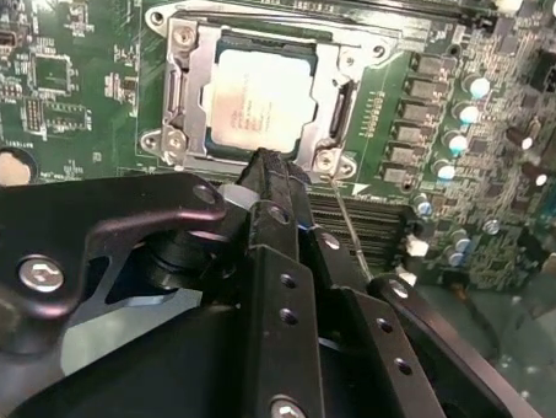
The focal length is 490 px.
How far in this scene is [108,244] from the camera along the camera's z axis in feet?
0.284

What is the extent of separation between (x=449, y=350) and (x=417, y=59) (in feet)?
0.469

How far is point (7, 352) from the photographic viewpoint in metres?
0.064

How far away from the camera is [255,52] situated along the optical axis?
20.1 cm

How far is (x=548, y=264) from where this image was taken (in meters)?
0.245

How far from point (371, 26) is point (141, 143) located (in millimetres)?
114

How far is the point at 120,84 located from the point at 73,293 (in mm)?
166

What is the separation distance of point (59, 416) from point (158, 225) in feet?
0.153

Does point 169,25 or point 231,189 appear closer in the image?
point 231,189

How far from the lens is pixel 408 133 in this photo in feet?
0.737

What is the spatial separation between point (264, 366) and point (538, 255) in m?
0.224

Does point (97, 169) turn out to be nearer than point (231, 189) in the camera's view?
No

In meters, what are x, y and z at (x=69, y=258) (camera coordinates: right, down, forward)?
(-0.032, 0.008, 0.072)

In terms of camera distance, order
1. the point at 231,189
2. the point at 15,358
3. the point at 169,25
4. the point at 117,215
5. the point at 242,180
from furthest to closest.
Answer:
the point at 169,25 > the point at 242,180 > the point at 231,189 > the point at 117,215 > the point at 15,358

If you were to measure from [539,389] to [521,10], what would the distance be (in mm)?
161

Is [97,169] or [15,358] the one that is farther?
[97,169]

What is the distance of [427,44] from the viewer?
8.33 inches

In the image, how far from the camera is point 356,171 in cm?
24.1

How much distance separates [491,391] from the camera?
0.097 metres

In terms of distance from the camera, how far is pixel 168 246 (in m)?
0.104

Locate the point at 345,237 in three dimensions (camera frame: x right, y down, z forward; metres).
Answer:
(0.035, 0.015, 0.257)

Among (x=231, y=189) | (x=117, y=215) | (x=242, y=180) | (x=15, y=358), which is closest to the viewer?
(x=15, y=358)

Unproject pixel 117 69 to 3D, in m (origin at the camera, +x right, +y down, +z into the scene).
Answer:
(-0.071, -0.061, 0.209)
